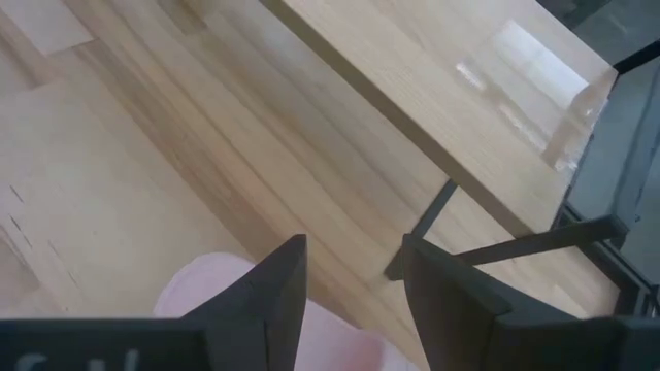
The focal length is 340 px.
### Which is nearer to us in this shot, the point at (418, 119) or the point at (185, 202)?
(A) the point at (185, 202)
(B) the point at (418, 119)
(B) the point at (418, 119)

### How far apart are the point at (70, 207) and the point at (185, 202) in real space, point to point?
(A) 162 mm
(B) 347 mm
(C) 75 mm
(C) 75 mm

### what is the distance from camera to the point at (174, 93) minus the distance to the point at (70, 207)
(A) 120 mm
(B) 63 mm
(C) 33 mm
(B) 63 mm

